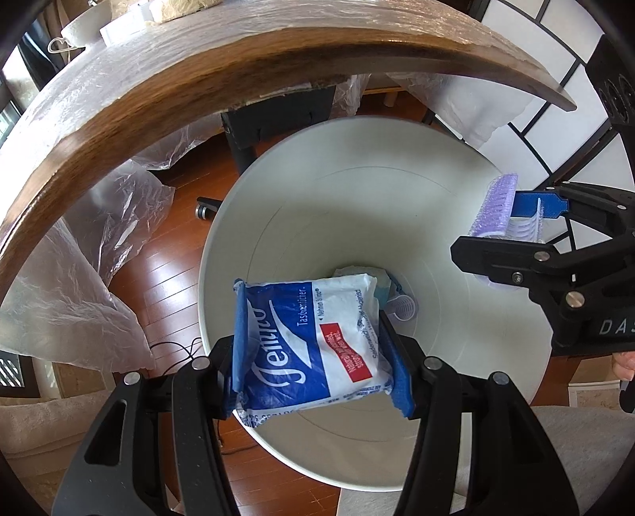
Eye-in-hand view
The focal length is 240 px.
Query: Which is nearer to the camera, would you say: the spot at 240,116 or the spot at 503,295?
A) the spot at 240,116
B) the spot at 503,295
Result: A
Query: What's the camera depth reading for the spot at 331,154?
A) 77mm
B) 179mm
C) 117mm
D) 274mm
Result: B
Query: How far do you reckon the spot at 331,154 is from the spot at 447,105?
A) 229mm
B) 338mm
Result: B
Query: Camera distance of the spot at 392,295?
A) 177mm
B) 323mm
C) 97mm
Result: B
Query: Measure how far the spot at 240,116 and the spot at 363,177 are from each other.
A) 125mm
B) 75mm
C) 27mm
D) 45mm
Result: A
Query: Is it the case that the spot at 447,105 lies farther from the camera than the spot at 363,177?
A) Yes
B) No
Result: A
